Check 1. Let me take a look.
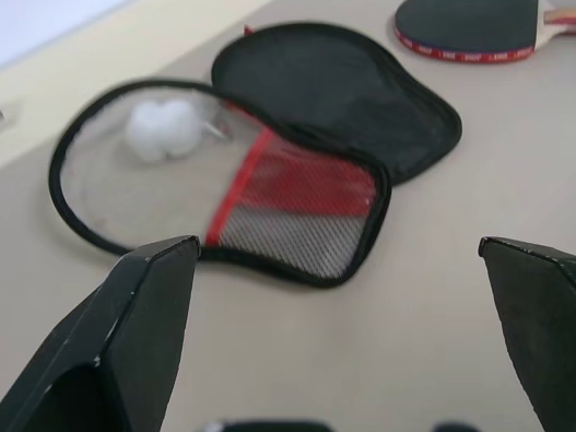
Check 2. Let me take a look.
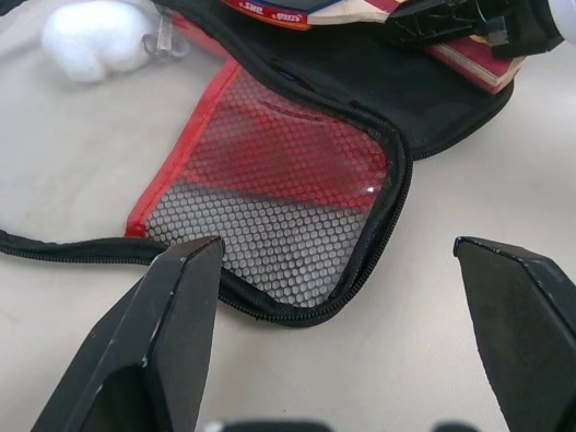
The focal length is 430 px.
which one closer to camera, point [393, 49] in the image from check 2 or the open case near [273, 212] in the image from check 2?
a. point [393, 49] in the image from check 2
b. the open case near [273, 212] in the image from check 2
b
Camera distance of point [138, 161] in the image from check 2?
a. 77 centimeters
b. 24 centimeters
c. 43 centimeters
b
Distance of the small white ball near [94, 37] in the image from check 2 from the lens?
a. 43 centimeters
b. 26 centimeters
b
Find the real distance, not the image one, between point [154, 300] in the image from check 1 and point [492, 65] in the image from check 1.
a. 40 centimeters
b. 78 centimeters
a
